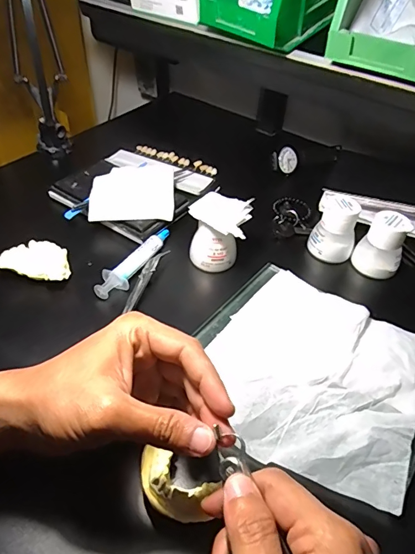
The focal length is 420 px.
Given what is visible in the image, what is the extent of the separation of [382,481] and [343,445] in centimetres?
3.4

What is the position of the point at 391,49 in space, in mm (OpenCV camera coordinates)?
(166, -205, 382)

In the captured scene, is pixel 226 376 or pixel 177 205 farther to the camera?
pixel 177 205

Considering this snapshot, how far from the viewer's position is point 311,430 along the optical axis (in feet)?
1.05

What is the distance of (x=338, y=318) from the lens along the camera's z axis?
394 mm

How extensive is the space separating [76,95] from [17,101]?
0.13 m

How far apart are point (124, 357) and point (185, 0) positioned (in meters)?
0.42

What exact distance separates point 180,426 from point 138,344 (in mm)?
56

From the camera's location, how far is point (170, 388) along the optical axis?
11.41 inches

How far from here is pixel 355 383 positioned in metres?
0.34

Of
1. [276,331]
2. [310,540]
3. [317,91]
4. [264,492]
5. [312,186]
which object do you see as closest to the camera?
[310,540]

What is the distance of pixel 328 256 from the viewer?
47.8cm

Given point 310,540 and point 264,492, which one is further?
point 264,492

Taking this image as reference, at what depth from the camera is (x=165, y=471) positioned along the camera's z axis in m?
0.28

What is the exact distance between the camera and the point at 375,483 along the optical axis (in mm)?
295

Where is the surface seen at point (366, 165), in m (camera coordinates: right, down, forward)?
(0.217, -0.153, 0.580)

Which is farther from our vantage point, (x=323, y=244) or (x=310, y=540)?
(x=323, y=244)

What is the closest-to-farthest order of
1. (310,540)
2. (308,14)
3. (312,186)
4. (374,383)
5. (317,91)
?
(310,540) → (374,383) → (308,14) → (317,91) → (312,186)

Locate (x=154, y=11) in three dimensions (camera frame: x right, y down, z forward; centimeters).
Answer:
(-6.3, -31.8, 50.7)

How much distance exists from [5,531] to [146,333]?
15.5cm

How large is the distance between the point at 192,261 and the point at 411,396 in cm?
24.1

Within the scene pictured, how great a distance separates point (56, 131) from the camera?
1.950 feet

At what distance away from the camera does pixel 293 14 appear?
421mm
